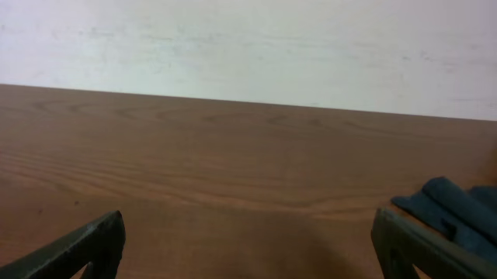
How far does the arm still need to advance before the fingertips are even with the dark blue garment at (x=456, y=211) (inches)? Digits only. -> 6.6
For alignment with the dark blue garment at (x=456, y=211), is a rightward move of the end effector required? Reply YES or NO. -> YES
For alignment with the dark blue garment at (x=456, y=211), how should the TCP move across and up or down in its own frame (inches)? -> 9.9 right and 5.3 down
